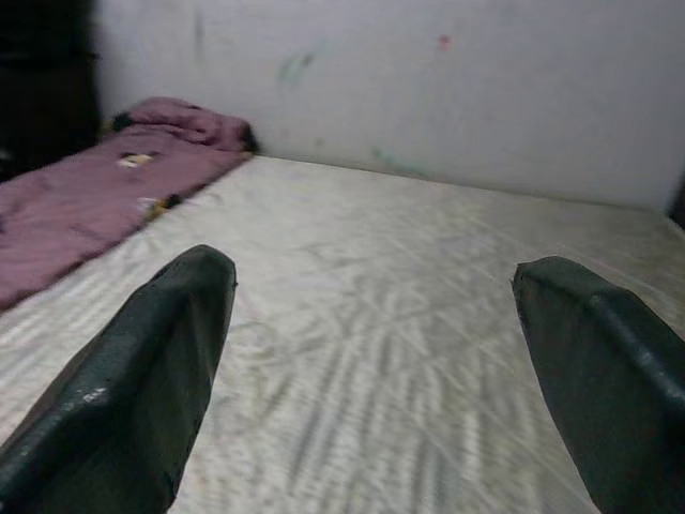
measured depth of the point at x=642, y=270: 945 millimeters
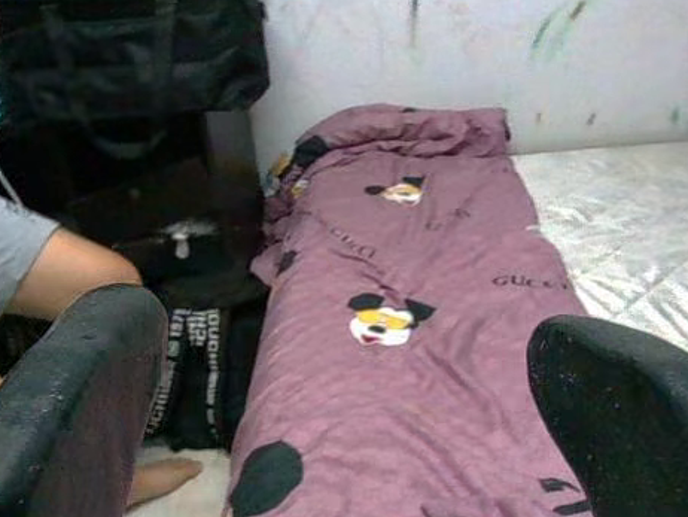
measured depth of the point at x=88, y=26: 953 millimeters
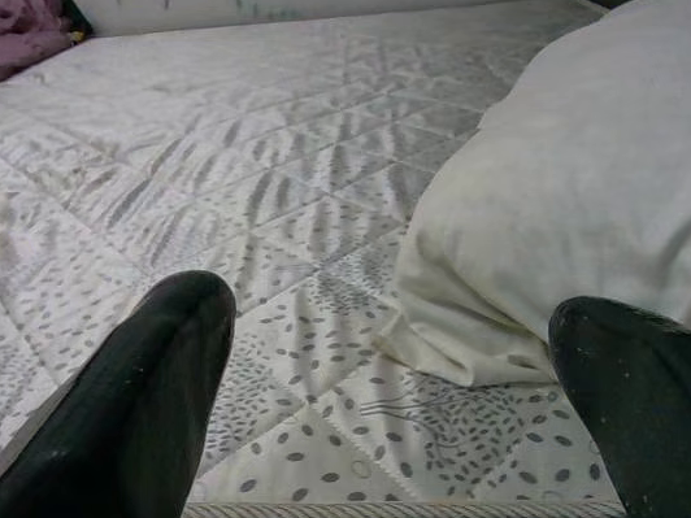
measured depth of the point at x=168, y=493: 74 millimeters
